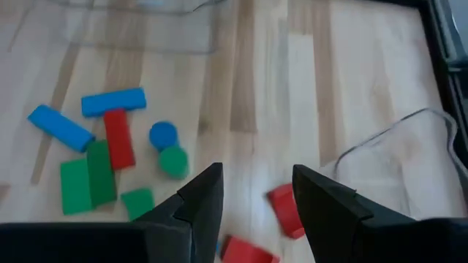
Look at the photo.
Q: In image coordinates where y increases downward, which object has the bigger y value: the red arch block located at 280,196 or the red bar located at 118,131?
A: The red arch block.
Q: Compared with the red bar located at 118,131, does the green block located at 137,198 have more room between it and the photo's top edge?
A: Yes.
Q: Reading the image from its left edge, does the red arch block located at 280,196 come later than the red bar located at 118,131?
A: Yes.
Q: Shove the green block located at 137,198 toward the red arch block located at 280,196: does it go left or right in this picture?
A: Right.
